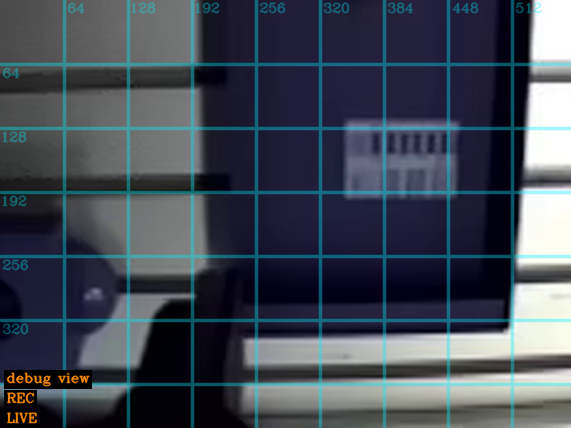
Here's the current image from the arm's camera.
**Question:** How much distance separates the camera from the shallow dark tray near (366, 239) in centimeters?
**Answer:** 44.0

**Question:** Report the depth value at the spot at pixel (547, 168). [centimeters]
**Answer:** 43.9

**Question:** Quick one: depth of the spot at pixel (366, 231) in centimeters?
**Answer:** 43.9

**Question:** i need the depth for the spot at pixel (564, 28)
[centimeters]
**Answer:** 41.0

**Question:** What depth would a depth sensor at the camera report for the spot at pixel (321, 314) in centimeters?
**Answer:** 42.9

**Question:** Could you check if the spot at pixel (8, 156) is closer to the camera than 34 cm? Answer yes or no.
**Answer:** No.

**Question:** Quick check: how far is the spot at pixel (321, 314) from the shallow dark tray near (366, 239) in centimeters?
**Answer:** 4.1

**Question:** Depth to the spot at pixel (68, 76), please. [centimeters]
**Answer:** 42.6

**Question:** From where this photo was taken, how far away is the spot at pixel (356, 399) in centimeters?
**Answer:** 47.9

